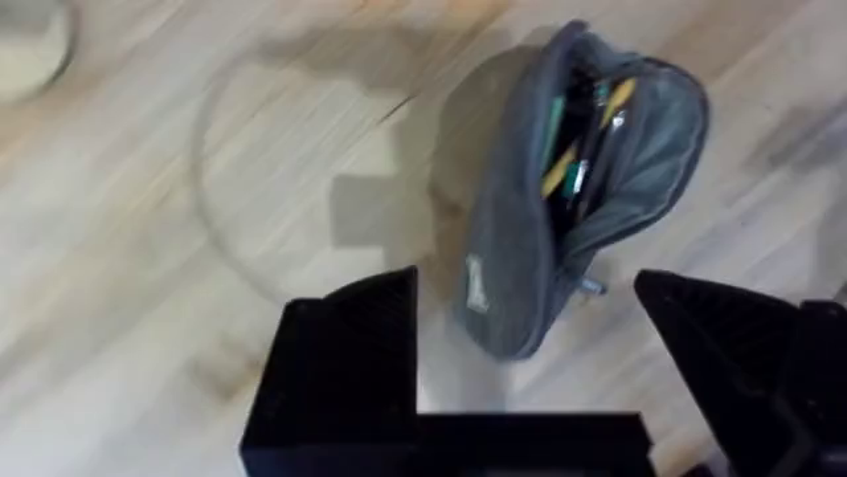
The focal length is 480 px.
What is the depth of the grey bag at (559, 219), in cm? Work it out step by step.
Actual span ≈ 22.1 cm
Edges: (494, 355), (639, 56)
Span in pixels = √((639 − 494)² + (355 − 56)²) = 332 px
Distance from the camera = focal length × actual span / span in pixels = 480 × 22.1 / 332 = 32.0 cm
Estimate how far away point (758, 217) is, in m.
0.390
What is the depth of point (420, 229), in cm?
36.3
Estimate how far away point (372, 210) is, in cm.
35.6
